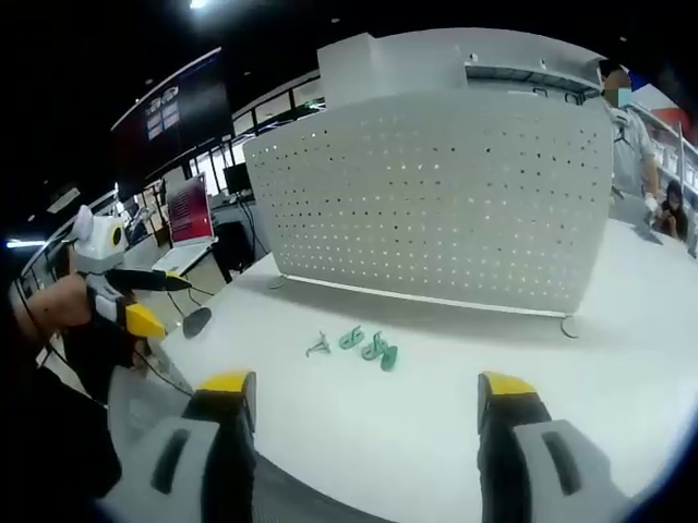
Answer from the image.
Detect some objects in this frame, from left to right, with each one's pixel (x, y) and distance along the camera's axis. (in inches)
1. laptop: [192, 236]; 27.4 in
2. black computer mouse: [195, 321]; 18.1 in
3. black monitor: [237, 177]; 99.1 in
4. green plastic hook: [356, 336]; 15.4 in
5. green plastic hook: [373, 350]; 14.0 in
6. green plastic hook: [389, 355]; 13.5 in
7. white pegboard: [488, 198]; 11.6 in

